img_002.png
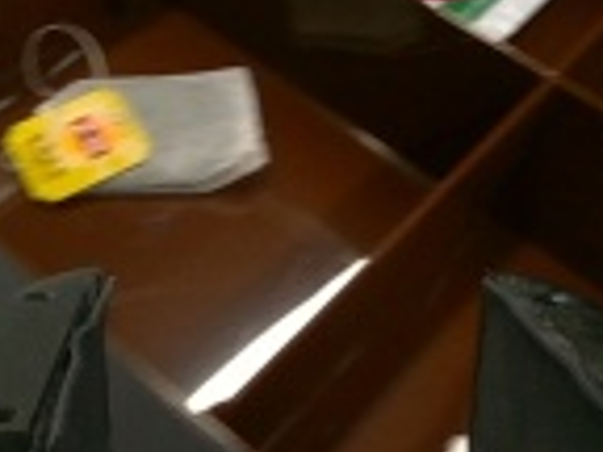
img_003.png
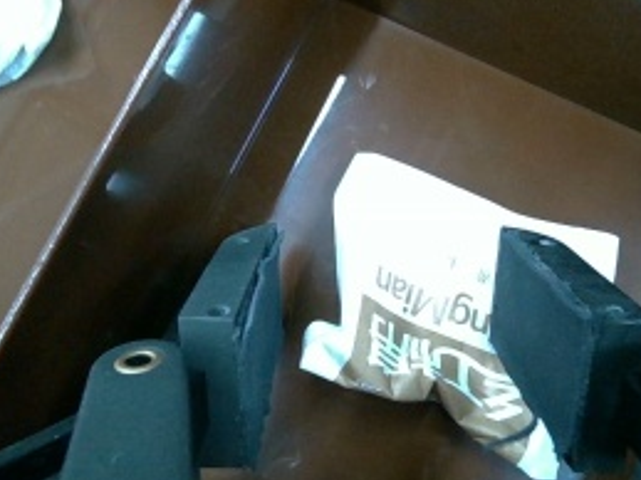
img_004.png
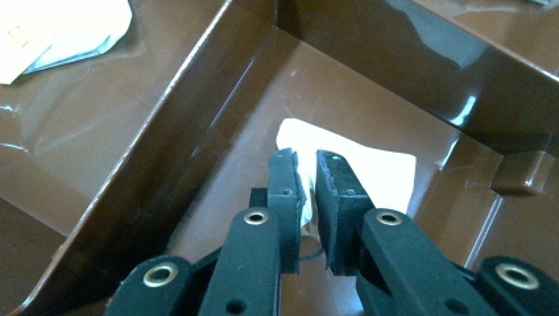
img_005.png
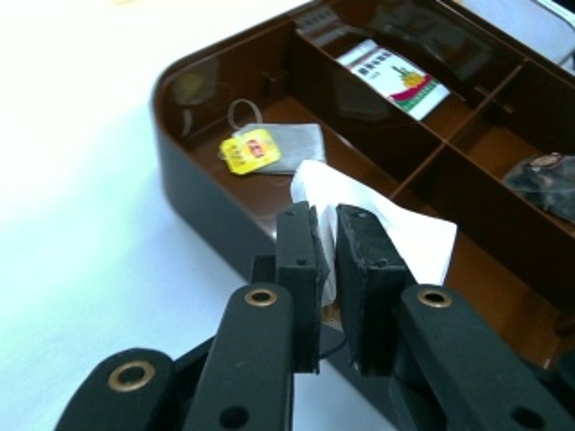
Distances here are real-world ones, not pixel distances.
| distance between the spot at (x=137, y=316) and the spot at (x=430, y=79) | 281 mm. |
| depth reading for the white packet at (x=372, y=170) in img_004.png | 99 mm. |
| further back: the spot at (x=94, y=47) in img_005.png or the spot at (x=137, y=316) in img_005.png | The spot at (x=94, y=47) in img_005.png. |
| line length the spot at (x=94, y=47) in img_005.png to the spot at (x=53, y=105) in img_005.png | 63 mm. |
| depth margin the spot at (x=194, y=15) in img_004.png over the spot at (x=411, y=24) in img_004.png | 39 mm. |
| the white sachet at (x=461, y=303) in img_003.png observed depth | 96 mm. |
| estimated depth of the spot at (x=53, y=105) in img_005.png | 249 mm. |
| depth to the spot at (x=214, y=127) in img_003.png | 102 mm. |
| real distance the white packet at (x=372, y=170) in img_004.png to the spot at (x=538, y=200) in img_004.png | 64 mm. |
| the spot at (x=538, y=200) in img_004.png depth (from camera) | 104 mm. |
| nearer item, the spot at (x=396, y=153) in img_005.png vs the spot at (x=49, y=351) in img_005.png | The spot at (x=49, y=351) in img_005.png. |
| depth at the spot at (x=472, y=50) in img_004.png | 85 mm. |
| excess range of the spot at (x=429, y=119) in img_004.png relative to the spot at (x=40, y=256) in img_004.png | 31 mm. |
